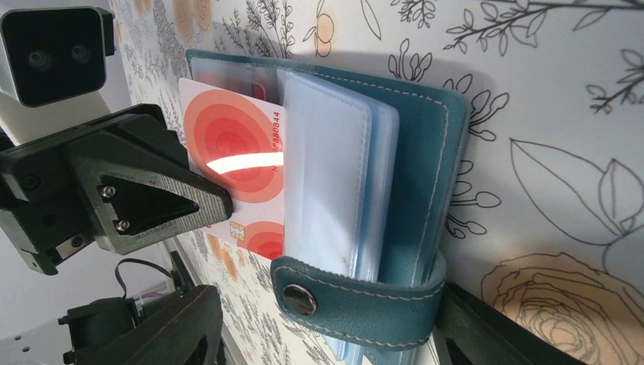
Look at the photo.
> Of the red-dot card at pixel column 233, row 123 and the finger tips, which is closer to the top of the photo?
the red-dot card at pixel column 233, row 123
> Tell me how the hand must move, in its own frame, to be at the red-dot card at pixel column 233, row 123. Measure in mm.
41mm to the left, then 36mm up, then 62mm forward
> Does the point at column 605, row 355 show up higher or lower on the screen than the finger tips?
lower
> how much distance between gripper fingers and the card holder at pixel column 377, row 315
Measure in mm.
24mm
